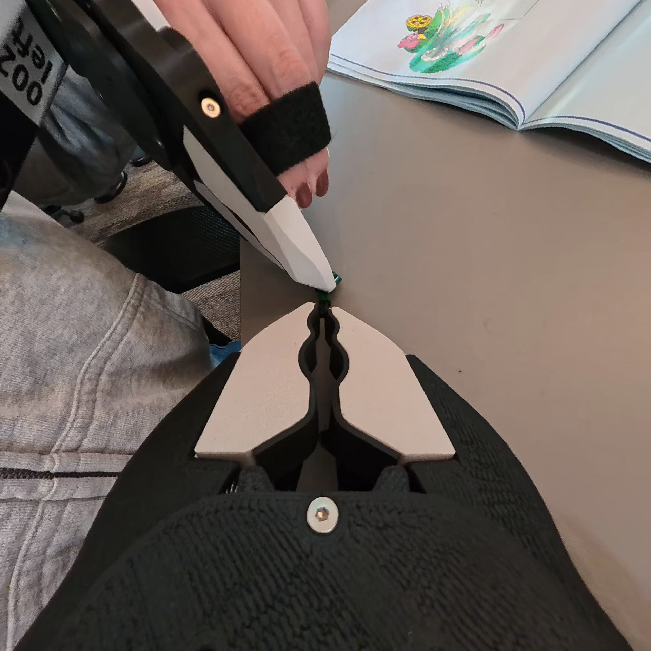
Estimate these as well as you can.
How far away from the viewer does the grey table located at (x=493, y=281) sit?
The camera sees the grey table located at (x=493, y=281) at a depth of 5.5 inches.
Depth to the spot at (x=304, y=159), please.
From the viewpoint of this photo, the spot at (x=304, y=159) is 4.9 inches away.
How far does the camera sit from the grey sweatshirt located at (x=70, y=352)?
The camera is separated from the grey sweatshirt located at (x=70, y=352) by 5.2 inches.
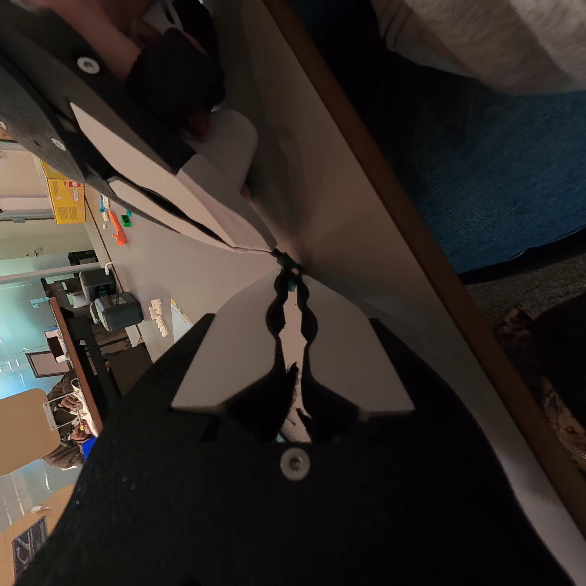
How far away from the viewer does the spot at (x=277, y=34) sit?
The camera sees the spot at (x=277, y=34) at a depth of 4.6 inches.
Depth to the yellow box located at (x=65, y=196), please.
From the viewpoint of this photo, the yellow box located at (x=65, y=196) is 22.5 inches away.
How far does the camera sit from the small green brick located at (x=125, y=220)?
The camera is separated from the small green brick located at (x=125, y=220) by 14.8 inches.
